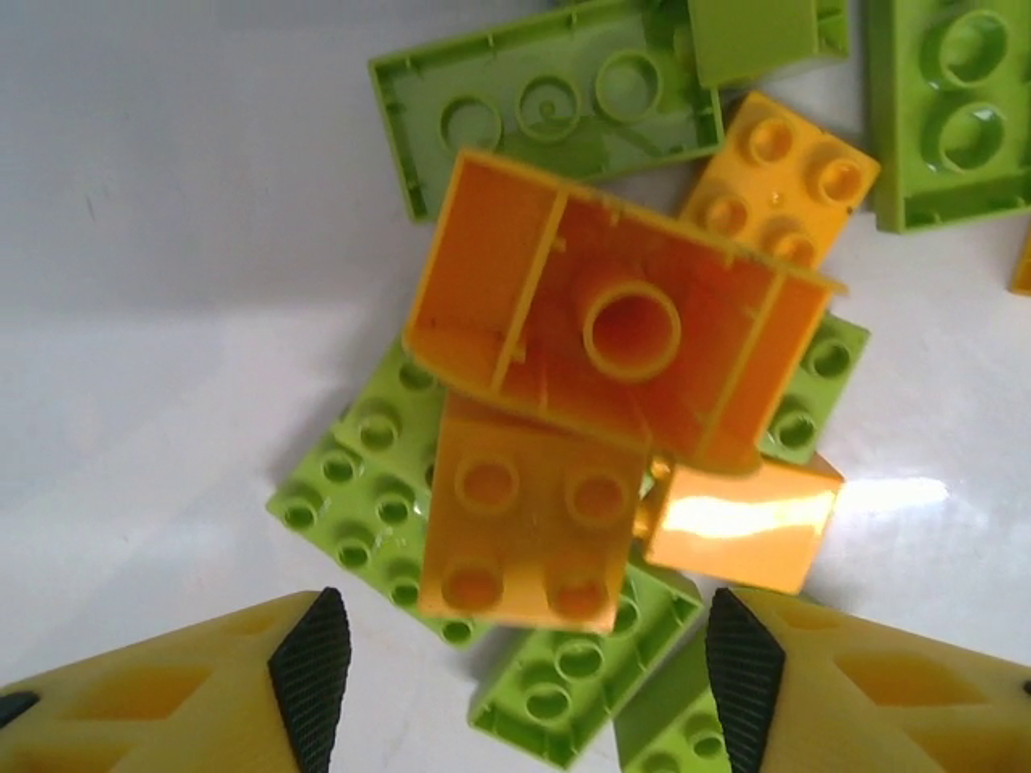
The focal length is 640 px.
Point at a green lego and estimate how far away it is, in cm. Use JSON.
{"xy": [550, 696], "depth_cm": 16.8}
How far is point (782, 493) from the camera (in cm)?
14.2
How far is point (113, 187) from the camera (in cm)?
14.0
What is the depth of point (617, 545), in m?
0.096
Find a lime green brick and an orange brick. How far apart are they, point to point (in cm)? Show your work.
Lime green brick: pixel (832, 355), depth: about 12.9 cm
Orange brick: pixel (782, 189), depth: about 12.8 cm
Offset across the image: about 3.5 cm
Depth offset = 12.9 - 12.8 = 0.1 cm
Straight-line distance = sqrt(offset across the image^2 + depth offset^2) = sqrt(3.5^2 + 0.1^2) = 3.5 cm
